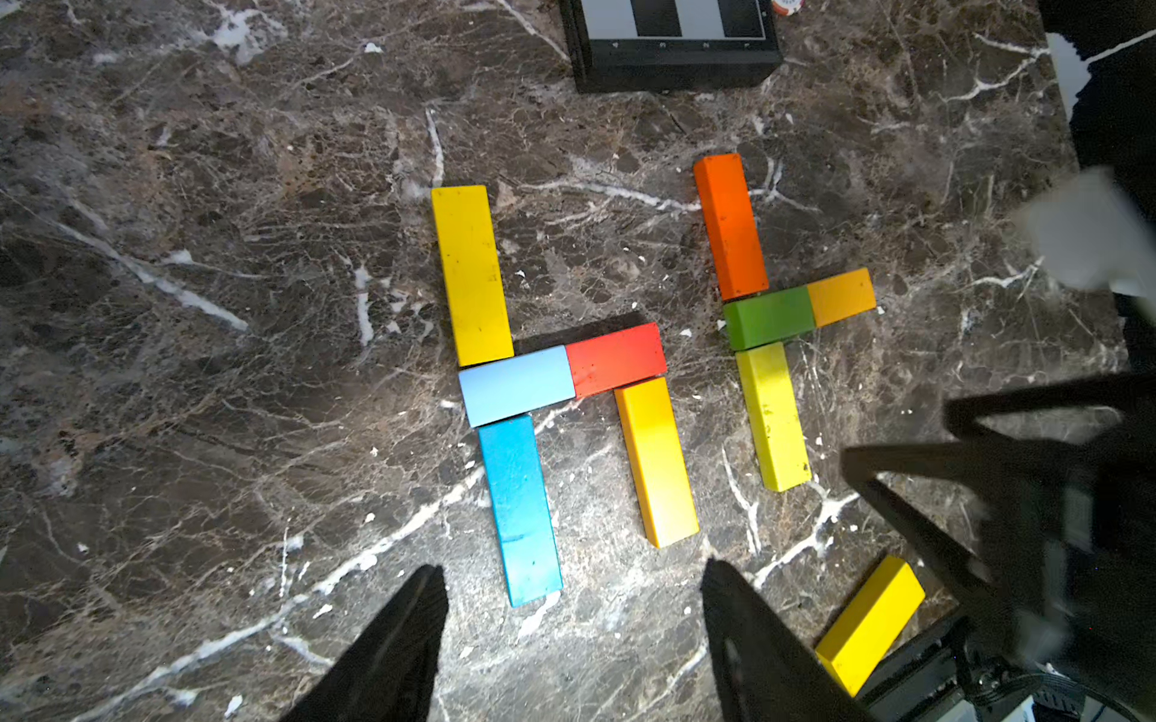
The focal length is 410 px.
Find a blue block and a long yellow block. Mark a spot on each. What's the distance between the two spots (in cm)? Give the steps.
Blue block: pixel (507, 437), depth ≈ 21.7 cm
Long yellow block: pixel (483, 339), depth ≈ 21.7 cm
Offset across the image ≈ 5.1 cm
Depth offset = 21.7 - 21.7 = 0.0 cm
Straight-line distance = sqrt(offset across the image^2 + depth offset^2) = sqrt(5.1^2 + 0.0^2) = 5.1 cm
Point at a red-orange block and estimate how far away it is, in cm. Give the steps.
Position in the image: (720, 178)
Opposite edges: (715, 156), (746, 295)
Size in the image = sqrt((746 - 715)^2 + (295 - 156)^2) = 142 px
Actual size ≈ 8.9 cm
Depth = focal length * actual size / size in the image = 410 * 8.9 / 142 = 25.7 cm
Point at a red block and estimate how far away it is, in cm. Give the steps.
Position in the image: (616, 359)
Opposite edges: (610, 334), (623, 385)
Size in the image = sqrt((623 - 610)^2 + (385 - 334)^2) = 53 px
Actual size ≈ 2.9 cm
Depth = focal length * actual size / size in the image = 410 * 2.9 / 53 = 22.4 cm
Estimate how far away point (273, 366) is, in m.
0.201
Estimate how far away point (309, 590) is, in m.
0.199
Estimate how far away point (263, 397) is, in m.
0.199
